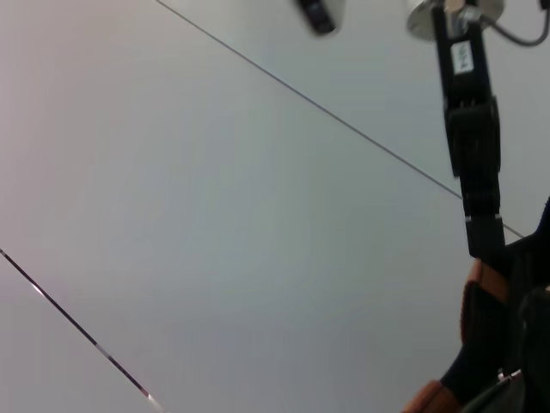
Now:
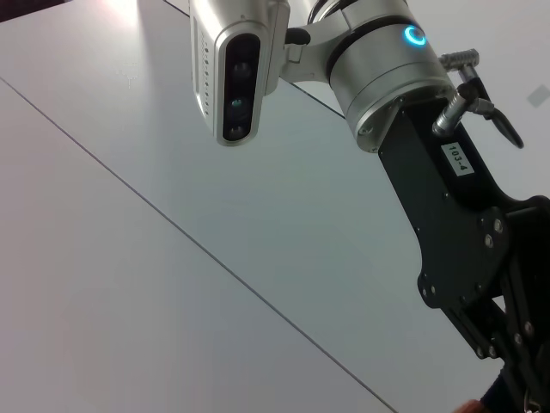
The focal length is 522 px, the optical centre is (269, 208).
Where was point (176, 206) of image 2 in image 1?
[267, 52]
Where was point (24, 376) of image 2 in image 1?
[158, 218]
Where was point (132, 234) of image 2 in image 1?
[229, 85]
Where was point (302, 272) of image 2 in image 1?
[402, 104]
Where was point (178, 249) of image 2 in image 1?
[275, 96]
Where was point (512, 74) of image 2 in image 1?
out of view
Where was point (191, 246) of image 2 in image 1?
[287, 91]
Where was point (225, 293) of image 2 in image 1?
[326, 133]
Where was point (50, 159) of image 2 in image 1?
[139, 21]
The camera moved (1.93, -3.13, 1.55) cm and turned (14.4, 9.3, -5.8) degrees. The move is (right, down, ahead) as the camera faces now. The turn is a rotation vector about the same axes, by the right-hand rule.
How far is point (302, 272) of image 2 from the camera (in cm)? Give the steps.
Same point in image 1: (402, 104)
Lens distortion: small
Without the rotation = (402, 104) rotated by (-14.4, -9.3, 5.8) degrees = (316, 247)
Disparity in y = 247 - 272 = -25 px
Pixels from centre = 247 - 208 = 39 px
Depth = (focal length * move down - pixels from centre * move ahead) / disparity = (522 * (-3.13) - 39 * 1.55) / (-25) = (-1633.86 - 60.45) / (-25) = -1694.31 / (-25) = 67.8 cm
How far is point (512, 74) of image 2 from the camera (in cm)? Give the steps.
Same point in image 1: out of view, so can't triangulate
Depth by eye: about 72.0 cm
